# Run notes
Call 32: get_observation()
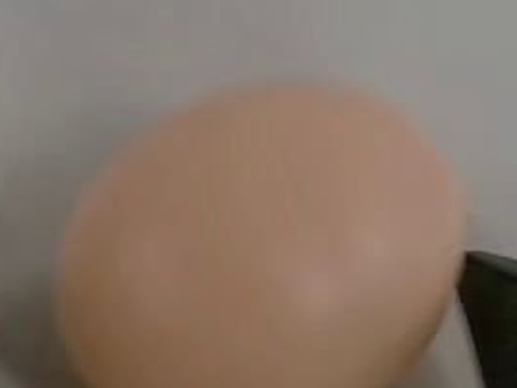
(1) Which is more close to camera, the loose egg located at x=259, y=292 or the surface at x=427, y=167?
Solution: loose egg located at x=259, y=292
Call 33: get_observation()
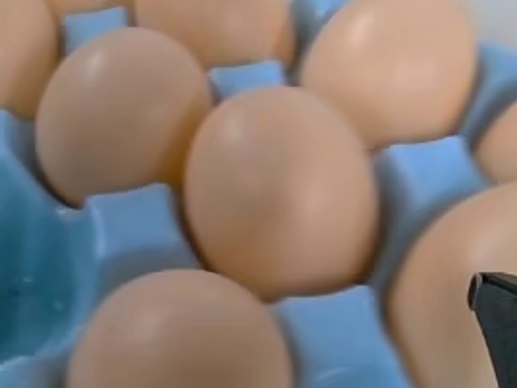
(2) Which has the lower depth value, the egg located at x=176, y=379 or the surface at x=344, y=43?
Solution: egg located at x=176, y=379
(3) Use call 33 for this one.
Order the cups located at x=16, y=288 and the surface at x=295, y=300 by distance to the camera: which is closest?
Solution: surface at x=295, y=300
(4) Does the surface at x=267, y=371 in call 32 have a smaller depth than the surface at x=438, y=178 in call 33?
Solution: Yes.
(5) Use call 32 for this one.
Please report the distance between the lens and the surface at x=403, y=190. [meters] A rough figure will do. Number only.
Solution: 0.09
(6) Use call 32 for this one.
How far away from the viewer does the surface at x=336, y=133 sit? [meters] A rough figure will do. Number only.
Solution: 0.09
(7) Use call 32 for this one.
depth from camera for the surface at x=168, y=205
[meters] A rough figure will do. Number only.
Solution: 0.08
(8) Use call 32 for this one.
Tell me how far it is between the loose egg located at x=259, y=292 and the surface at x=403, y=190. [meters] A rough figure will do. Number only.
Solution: 0.02
